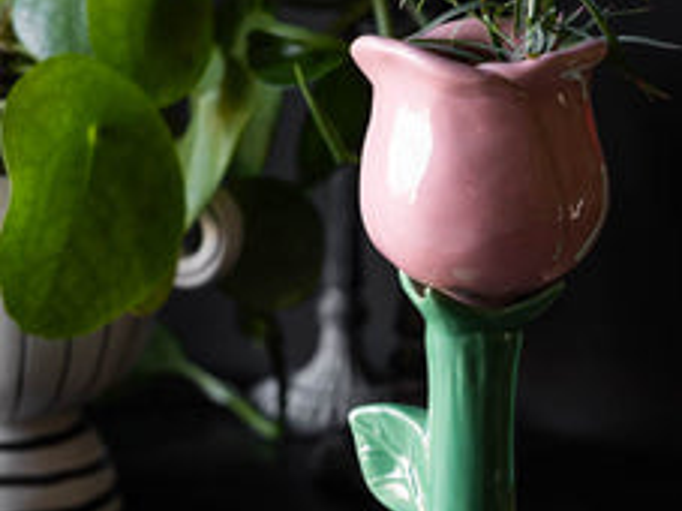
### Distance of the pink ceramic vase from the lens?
87.3 cm

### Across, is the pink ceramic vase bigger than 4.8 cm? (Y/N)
Y

